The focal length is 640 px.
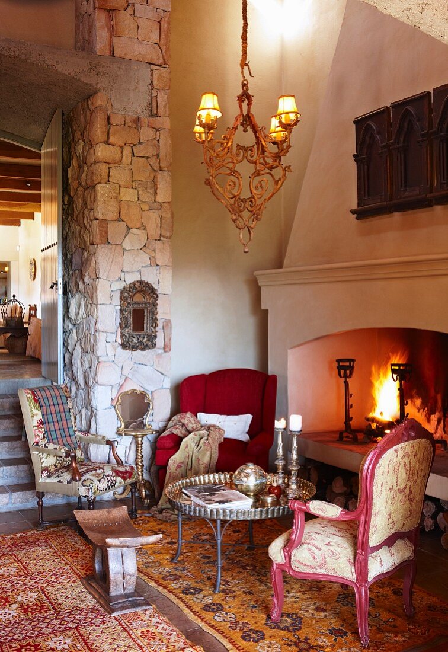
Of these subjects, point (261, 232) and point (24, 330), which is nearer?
point (261, 232)

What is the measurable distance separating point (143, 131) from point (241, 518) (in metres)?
3.44

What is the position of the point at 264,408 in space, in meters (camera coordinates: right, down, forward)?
(0.35, 0.71, 5.57)

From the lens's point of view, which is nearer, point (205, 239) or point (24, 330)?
point (205, 239)

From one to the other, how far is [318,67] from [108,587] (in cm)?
479

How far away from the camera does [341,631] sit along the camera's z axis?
3.11m

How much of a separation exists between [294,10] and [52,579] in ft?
18.2

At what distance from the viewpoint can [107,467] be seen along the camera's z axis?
15.4 feet

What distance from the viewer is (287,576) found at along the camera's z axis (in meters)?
3.78

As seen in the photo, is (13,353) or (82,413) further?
(13,353)

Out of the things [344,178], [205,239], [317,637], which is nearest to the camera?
[317,637]

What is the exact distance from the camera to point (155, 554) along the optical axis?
163 inches

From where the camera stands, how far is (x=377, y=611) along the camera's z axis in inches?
131

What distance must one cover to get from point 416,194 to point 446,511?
220 centimetres

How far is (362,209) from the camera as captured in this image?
4812 mm

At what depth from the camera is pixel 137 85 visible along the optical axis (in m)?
5.44

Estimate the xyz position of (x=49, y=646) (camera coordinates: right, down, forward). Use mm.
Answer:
(-811, 1489, 2994)

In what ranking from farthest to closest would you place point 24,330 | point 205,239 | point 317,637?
1. point 24,330
2. point 205,239
3. point 317,637

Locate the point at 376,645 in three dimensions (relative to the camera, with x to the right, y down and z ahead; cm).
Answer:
(70, 148, 298)

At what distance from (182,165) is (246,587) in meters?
3.91

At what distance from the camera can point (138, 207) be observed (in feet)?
18.0

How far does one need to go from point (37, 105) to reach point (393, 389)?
4.12 m

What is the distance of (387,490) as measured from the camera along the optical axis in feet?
9.93
